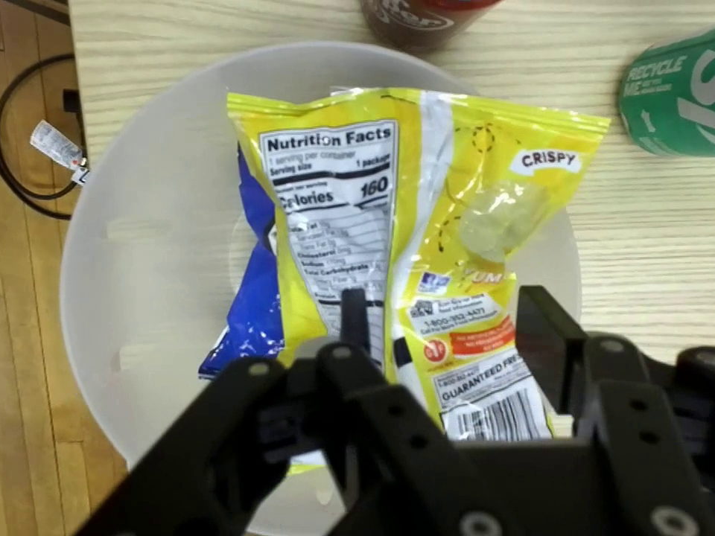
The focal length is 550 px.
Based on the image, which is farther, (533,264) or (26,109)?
(26,109)

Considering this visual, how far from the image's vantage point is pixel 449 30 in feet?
0.787

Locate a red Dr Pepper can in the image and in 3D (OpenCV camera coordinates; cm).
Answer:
(426, 22), at (2.8, -10.1, 22.5)

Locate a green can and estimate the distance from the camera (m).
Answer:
(704,97), 0.226 m

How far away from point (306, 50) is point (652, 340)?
9.91 inches

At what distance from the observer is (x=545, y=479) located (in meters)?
0.089

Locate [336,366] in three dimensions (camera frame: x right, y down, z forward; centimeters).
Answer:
(-0.5, 2.2, 12.0)

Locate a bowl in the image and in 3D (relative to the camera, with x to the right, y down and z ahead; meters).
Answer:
(145,282), at (-0.095, 0.006, 0.241)

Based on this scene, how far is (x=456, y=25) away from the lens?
23.1 centimetres

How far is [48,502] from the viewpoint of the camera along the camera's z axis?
3.922 feet

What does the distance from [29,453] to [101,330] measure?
3.885ft

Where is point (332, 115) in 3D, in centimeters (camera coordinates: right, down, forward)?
(-0.8, -4.8, 17.2)

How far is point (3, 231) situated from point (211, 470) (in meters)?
1.167

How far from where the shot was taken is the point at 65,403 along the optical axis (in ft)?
3.752

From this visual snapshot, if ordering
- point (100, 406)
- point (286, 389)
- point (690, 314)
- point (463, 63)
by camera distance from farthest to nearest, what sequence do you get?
point (690, 314)
point (463, 63)
point (100, 406)
point (286, 389)

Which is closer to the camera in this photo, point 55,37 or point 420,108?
point 420,108

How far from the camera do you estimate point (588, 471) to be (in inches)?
3.58

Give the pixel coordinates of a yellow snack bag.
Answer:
(415, 246)

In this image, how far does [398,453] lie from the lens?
86 mm

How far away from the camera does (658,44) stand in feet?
0.897

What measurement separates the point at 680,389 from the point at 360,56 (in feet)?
0.471
